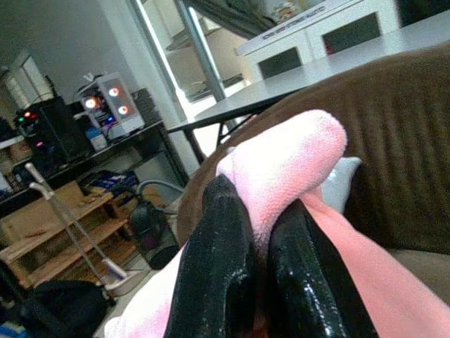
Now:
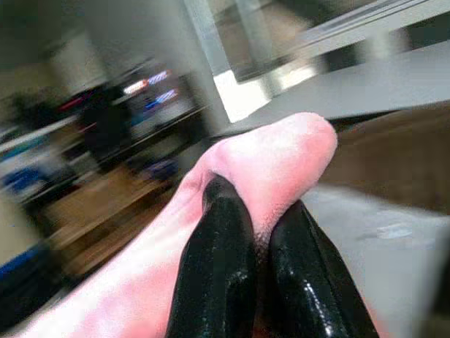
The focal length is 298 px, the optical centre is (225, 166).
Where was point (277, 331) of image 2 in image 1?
on the gripper
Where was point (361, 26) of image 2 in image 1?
[300, 35]
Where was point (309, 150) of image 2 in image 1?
moved
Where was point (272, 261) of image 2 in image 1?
on the gripper
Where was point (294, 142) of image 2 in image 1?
moved
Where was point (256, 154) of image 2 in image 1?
moved
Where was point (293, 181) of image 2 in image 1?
moved
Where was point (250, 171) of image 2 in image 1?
moved
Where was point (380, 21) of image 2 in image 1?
[315, 30]
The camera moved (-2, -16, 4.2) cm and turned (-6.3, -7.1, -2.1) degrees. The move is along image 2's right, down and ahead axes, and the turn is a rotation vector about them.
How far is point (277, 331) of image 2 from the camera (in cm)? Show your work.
Match in image 1: it moves with the camera, so can't triangulate
Depth: about 6.8 cm
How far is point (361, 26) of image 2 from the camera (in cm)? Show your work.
Match in image 1: (300, 35)
Lens distortion: small
With the camera's turn undone = (300, 35) rotated by (6.3, 7.1, 2.1) degrees = (353, -9)
Disparity in y = -9 - 26 = -35 px
Pixels from centre = -9 - 166 = -175 px
Depth = (focal length * move down - pixels from centre * move ahead) / disparity = (298 * (-16) - (-175) * 4.2) / (-35) = (-4768 - (-735)) / (-35) = -4033 / (-35) = 115.2 cm
